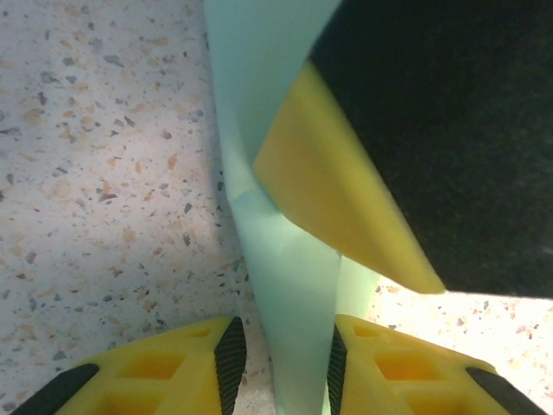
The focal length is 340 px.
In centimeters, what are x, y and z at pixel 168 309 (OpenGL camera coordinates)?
(-2.9, -2.7, -8.8)

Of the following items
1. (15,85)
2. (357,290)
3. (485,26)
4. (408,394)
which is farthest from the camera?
(357,290)

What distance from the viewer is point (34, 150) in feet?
0.258

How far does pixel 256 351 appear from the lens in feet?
0.310

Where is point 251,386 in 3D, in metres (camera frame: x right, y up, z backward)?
(-0.007, -0.051, -0.095)

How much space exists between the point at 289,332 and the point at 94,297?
0.051 metres

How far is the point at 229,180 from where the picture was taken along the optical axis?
3.36 inches

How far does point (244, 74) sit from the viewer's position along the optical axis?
0.278 ft

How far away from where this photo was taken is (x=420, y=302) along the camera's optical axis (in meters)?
0.104

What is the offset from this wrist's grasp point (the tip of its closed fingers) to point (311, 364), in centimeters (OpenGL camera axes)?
(0.9, -1.1, -0.3)

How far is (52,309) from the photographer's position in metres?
0.083

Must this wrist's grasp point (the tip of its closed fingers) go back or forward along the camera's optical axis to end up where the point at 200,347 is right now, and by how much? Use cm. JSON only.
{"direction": "back", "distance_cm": 2.4}

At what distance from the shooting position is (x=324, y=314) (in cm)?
9.2

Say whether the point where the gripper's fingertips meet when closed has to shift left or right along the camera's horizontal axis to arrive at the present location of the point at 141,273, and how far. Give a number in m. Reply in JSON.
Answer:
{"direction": "left", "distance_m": 0.036}

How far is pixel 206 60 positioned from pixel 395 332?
8.0cm

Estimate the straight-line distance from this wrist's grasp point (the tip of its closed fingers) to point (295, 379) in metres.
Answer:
0.016

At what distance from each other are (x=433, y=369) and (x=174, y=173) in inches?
2.82

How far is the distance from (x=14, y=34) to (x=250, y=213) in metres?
0.067

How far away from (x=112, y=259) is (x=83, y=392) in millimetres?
36

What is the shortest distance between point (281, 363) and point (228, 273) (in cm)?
3.0

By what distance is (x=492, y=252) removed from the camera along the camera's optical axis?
3.9 centimetres

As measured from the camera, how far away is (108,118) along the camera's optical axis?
8.1cm

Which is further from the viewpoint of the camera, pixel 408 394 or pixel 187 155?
pixel 187 155

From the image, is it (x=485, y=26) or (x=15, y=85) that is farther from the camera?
(x=15, y=85)

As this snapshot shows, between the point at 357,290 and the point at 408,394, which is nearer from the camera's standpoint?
the point at 408,394

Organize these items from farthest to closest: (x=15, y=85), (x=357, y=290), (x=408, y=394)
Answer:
(x=357, y=290) > (x=15, y=85) > (x=408, y=394)

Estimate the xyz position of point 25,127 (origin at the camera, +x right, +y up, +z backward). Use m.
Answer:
(-0.059, 0.019, -0.078)
